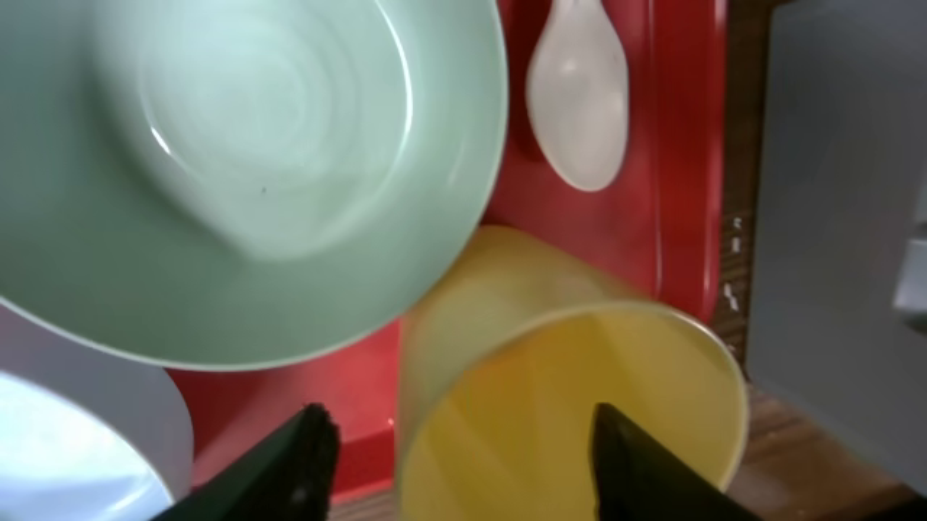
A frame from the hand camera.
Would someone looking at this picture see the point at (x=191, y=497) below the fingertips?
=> yes
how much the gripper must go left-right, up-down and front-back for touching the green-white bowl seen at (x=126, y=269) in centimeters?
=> 8.2 centimetres to the left, then 2.0 centimetres up, then 3.1 centimetres forward
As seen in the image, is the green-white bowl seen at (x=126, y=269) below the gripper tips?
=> no
